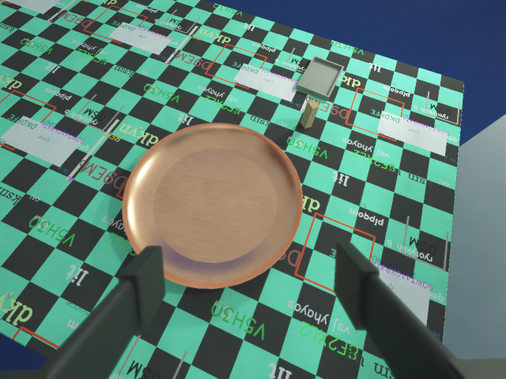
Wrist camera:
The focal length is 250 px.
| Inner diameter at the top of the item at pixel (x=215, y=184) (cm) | 27.1 |
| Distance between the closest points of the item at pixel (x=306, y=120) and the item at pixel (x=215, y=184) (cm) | 8.4 |
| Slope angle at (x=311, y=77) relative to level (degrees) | 0 |
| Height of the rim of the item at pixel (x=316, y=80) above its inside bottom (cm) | 0.8 |
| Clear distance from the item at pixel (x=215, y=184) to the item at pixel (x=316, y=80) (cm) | 16.0 |
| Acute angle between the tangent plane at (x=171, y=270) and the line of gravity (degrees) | 55 |
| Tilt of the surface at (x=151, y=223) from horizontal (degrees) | 22 |
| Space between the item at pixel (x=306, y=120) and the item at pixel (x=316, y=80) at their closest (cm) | 6.6 |
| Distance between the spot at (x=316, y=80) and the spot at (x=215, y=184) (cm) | 31.9 |
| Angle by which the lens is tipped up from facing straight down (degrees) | 25 |
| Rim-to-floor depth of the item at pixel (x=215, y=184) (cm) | 2.6 |
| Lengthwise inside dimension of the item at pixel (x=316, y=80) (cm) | 9.5 |
